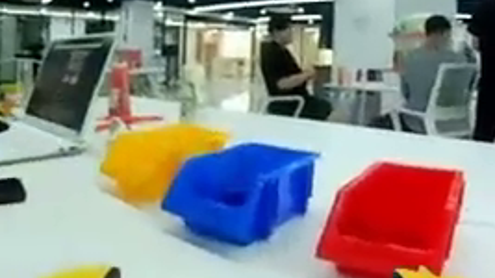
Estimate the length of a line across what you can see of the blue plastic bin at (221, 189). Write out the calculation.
True size ≈ 16.8 cm
Edges: (173, 181), (307, 204)
Apparent size = √((307 − 173)² + (204 − 181)²) = 136 px
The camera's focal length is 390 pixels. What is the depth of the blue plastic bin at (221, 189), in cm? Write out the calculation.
Distance from the camera = focal length × true size / apparent size = 390 × 16.8 / 136 = 48.2 cm
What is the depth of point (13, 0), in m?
4.91
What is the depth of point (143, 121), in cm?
113.5
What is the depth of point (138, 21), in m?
5.04
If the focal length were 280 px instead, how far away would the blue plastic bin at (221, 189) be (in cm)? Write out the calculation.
Distance from the camera = focal length × true size / apparent size = 280 × 16.8 / 136 = 34.6 cm
